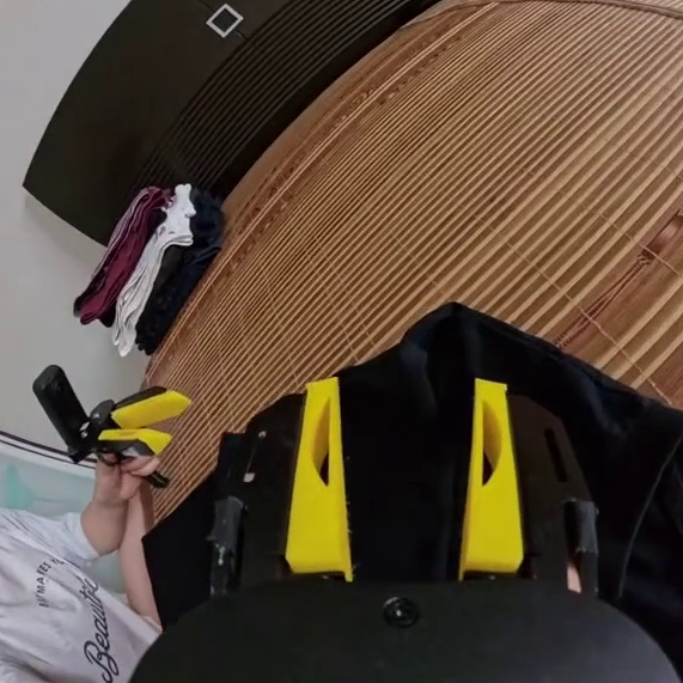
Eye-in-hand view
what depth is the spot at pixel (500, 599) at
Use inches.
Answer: 1.6in
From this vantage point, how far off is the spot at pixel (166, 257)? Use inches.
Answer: 32.9in
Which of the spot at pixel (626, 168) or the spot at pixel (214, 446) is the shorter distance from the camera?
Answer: the spot at pixel (626, 168)
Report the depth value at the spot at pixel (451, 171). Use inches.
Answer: 15.4in
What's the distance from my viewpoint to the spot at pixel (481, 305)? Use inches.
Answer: 11.8in
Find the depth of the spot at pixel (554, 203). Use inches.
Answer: 10.7in
